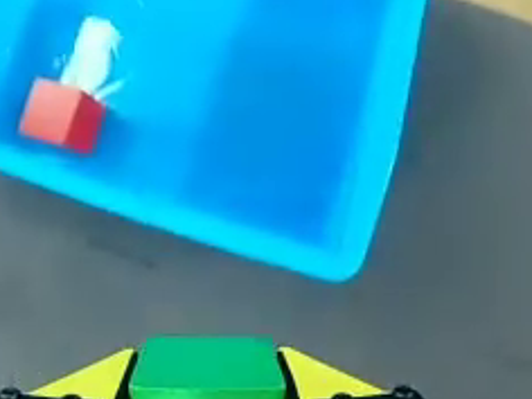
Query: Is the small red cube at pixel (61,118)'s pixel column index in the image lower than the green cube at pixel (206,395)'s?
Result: yes
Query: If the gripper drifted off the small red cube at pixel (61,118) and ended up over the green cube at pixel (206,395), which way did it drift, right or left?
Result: right
